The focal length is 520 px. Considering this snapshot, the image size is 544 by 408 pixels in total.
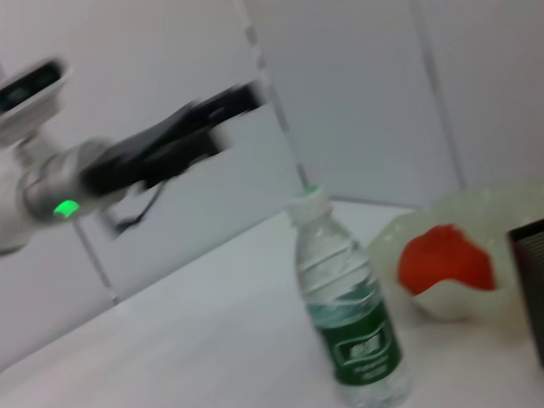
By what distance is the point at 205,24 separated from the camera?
894 millimetres

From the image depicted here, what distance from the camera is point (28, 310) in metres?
0.824

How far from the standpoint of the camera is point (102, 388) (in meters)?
0.631

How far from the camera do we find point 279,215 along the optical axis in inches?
39.40

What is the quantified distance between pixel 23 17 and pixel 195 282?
467 millimetres

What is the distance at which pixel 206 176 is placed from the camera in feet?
3.052

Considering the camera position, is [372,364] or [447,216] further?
[447,216]

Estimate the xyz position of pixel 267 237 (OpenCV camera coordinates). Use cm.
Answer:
(-0.7, 5.8, 90.3)

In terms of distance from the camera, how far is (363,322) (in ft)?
1.261

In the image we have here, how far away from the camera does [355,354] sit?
15.33 inches

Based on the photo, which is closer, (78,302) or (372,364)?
(372,364)

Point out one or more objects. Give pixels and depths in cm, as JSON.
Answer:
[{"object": "plate", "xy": [506, 213], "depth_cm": 55.9}]

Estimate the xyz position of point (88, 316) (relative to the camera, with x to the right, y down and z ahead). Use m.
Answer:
(-0.303, 0.185, 0.872)

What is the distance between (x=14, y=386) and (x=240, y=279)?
0.343 metres

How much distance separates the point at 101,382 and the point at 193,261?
1.069 feet

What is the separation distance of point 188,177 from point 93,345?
1.031ft

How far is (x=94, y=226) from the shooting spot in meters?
0.862

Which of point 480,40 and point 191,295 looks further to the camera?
point 191,295
